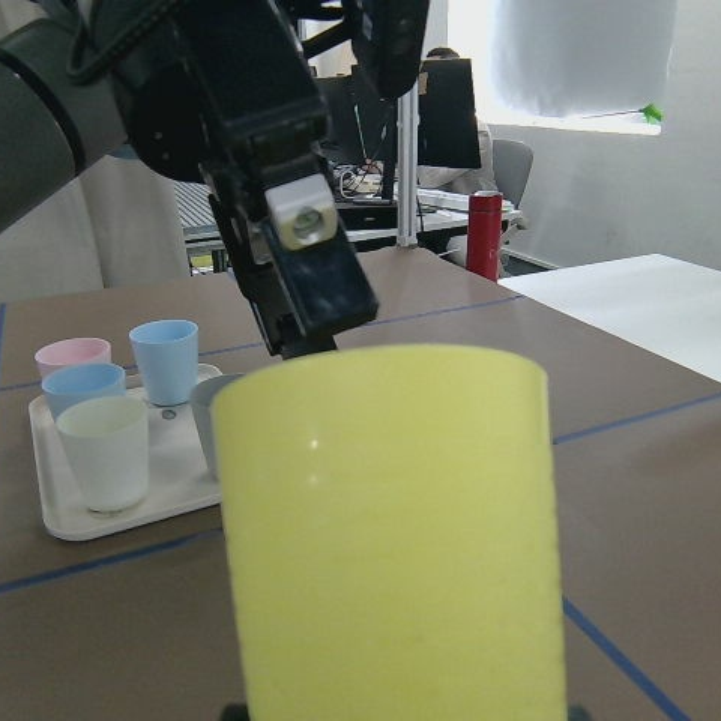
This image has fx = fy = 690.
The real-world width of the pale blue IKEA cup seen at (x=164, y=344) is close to 0.066 metres.
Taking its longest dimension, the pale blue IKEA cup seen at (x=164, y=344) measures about 0.102 metres.
